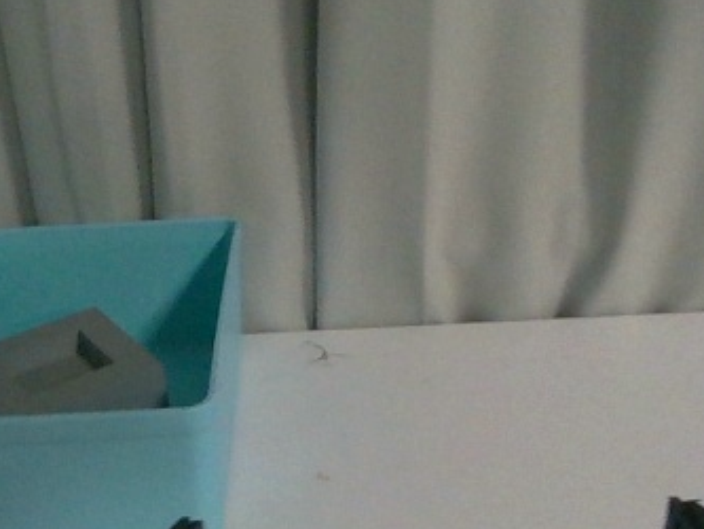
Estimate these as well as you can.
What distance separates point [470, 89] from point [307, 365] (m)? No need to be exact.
Straight line: 0.22 metres.
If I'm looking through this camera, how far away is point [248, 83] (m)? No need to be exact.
It's 0.56 metres away.
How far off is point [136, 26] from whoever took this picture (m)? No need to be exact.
Roughly 0.55 metres.
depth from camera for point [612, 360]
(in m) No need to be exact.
Around 0.61 metres.
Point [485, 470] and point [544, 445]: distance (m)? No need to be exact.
Approximately 0.05 metres.
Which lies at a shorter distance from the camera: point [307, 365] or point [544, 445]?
Point [544, 445] sits closer.
